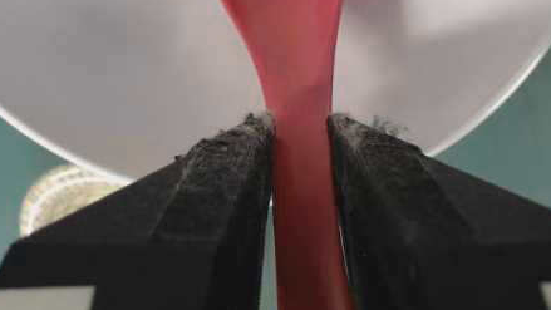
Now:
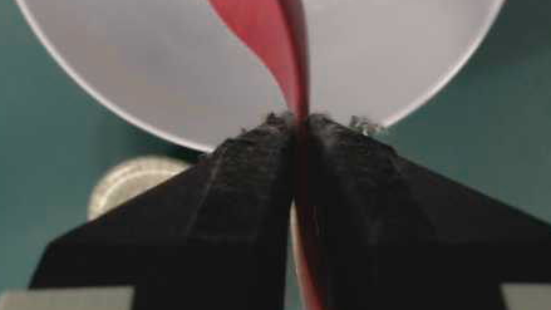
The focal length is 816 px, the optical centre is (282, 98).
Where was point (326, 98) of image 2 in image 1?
hidden
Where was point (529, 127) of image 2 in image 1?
out of view
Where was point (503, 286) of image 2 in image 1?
on the gripper
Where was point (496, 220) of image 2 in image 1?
on the gripper
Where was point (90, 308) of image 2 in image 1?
on the gripper
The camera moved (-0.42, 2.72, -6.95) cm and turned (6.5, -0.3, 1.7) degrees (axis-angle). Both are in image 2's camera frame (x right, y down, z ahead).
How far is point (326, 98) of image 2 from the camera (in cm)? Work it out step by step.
Same point in image 1: hidden, so can't triangulate
Depth by eye ≈ 25.2 cm
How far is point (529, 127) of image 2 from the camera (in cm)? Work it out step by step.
Same point in image 1: out of view, so can't triangulate
Depth by eye ≈ 30.7 cm
